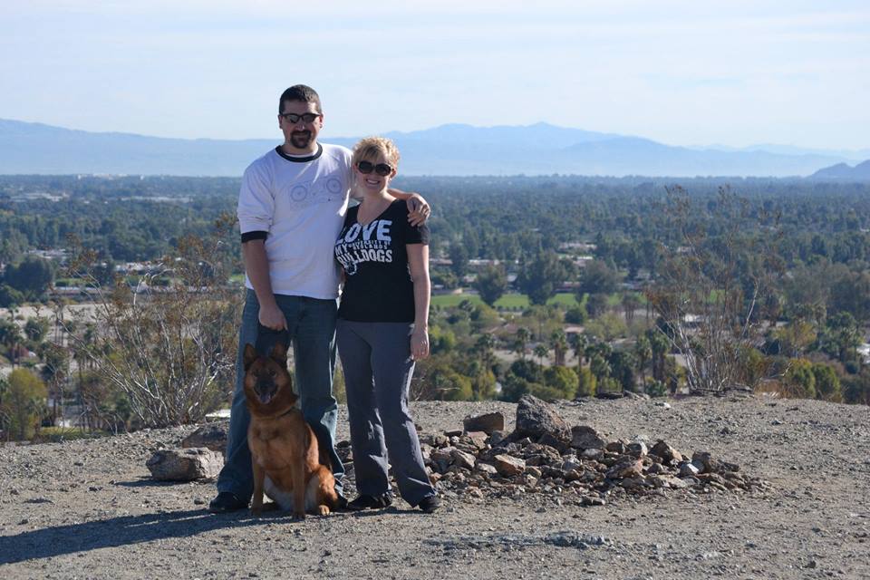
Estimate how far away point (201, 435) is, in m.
8.633
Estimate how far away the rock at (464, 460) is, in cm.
729.7
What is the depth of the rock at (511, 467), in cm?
718.2
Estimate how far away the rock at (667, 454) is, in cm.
769.5
